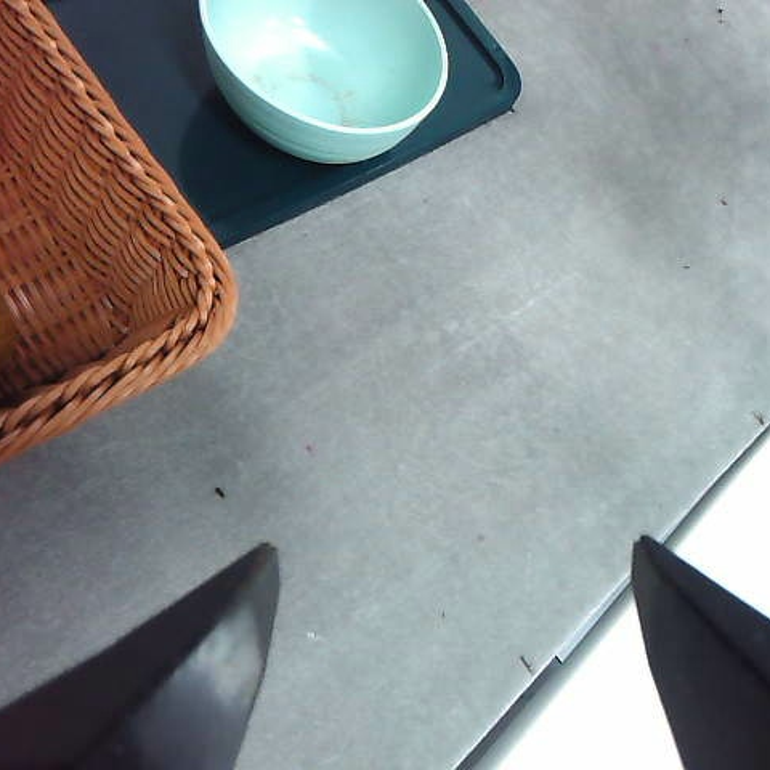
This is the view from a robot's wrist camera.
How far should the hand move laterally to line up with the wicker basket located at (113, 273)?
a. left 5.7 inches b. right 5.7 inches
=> a
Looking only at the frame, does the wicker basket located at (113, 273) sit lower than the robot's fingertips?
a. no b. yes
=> a
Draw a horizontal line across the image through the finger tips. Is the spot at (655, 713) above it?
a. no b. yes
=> a
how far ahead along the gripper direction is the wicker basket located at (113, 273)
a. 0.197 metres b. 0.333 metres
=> a
